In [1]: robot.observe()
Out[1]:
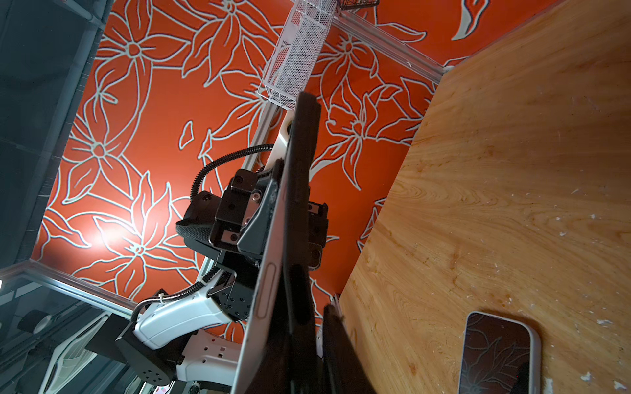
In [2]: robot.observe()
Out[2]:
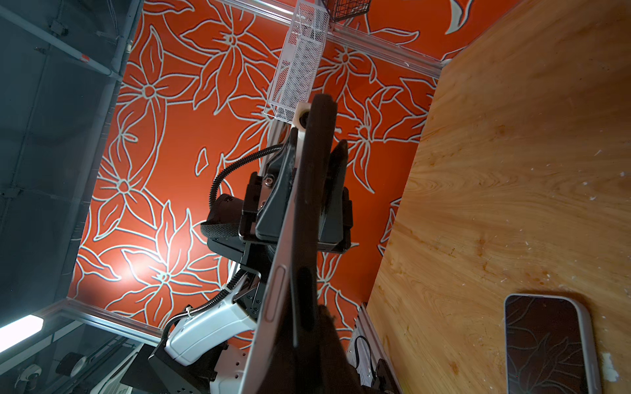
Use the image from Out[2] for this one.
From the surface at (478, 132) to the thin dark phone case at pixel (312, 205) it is 47 centimeters.
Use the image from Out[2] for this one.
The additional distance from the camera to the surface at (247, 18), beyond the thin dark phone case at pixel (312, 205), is 61 centimeters.
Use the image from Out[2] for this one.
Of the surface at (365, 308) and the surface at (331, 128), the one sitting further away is the surface at (365, 308).
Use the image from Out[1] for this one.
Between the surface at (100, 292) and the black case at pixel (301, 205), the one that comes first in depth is the black case at pixel (301, 205).
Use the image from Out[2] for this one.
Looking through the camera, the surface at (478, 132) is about 42 centimeters away.
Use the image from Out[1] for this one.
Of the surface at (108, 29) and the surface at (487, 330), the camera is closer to the surface at (487, 330).
